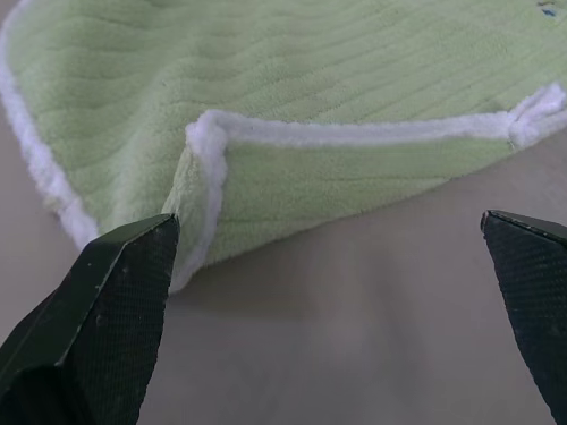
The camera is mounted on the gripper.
The image puts pixel [297, 258] at a depth of 149 millimeters.
From the viewpoint of this photo, pixel [99, 271] is 68 millimeters away.
Measured point to point, pixel [99, 271] and pixel [32, 367] are 16 millimeters apart.
The distance between the camera and pixel [32, 367] comes out to 56 millimeters.
Measured in 3D, the distance from pixel [375, 297] to pixel [284, 10] is 139 millimeters.
The estimated depth of pixel [14, 42] from the camera is 153 millimeters.
The depth of pixel [375, 297] is 153 millimeters.
The distance between the camera and pixel [515, 263] comes out to 91 millimeters.
